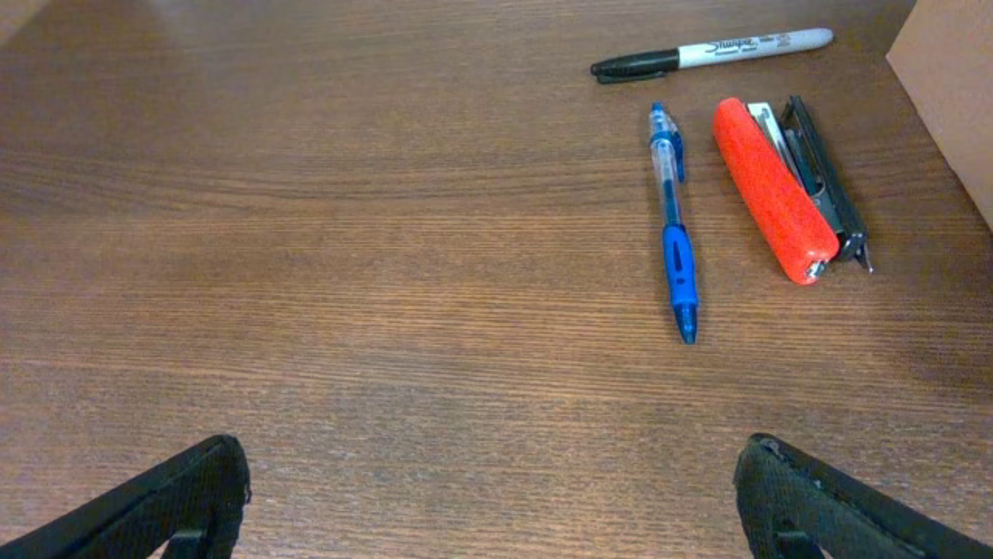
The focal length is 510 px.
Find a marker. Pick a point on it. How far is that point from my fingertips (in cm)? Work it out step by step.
Where the fingertips would meet: pixel (493, 459), depth ≈ 9.5 cm
Marker: pixel (636, 67), depth ≈ 29.7 cm
Forward = object depth - fingertip depth = 29.7 - 9.5 = 20.2 cm
Right of the fingertips ≈ 8.3 cm
Down from the fingertips ≈ -16.0 cm
Straight-line distance = √(forward² + right² + down²) = √(20.2² + 8.3² + (-16.0)²) = 27.1 cm
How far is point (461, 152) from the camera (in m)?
0.292
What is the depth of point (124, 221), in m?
0.305
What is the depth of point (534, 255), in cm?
24.5
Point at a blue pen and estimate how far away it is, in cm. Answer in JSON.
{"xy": [667, 140], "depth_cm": 26.0}
